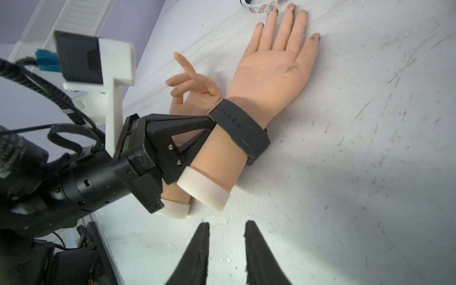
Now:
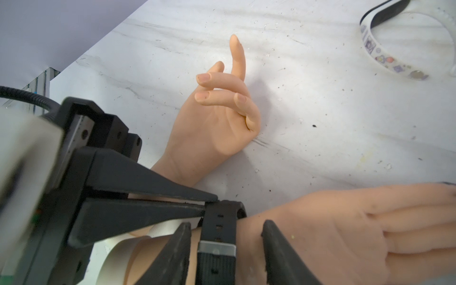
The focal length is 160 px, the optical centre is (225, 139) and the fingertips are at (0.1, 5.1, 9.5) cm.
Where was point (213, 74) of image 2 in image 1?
[174, 78]
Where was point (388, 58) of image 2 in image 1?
[262, 6]
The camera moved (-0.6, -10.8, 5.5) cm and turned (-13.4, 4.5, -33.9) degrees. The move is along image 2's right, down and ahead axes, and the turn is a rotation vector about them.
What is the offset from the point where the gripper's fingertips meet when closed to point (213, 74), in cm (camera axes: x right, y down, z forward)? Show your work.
Match in image 1: (174, 78)
Lens distortion: small
With the camera's turn undone = (174, 78) rotated by (13.4, -4.5, 33.9) degrees = (214, 4)
Parallax in y = 4 - 74 = -70 px
Pixels from centre = 4 - 139 = -135 px
Depth = (focal length * move down - pixels from centre * move ahead) / parallax = (160 * (-10.8) - (-135) * 5.5) / (-70) = (-1728 - (-742.5)) / (-70) = -985.5 / (-70) = 14.1 cm
Right of the camera ≈ -1.1 cm
Down from the camera ≈ -5.4 cm
Offset = (right, down, depth) - fingertips = (-1.1, -5.4, 14.1) - (0.1, 5.1, 9.5) = (-1.2, -10.5, 4.6) cm
Would closing now pinch that exact spot? no
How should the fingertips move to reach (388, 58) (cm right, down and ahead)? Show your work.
Match in image 1: (262, 6)
Lens distortion: small, but non-square pixels can throw off triangulation
Estimated depth ≈ 15.7 cm
Right of the camera ≈ 16.2 cm
Down from the camera ≈ -7.5 cm
Offset = (right, down, depth) - fingertips = (16.2, -7.5, 15.7) - (0.1, 5.1, 9.5) = (16.1, -12.6, 6.2) cm
Would closing now pinch that exact spot? no
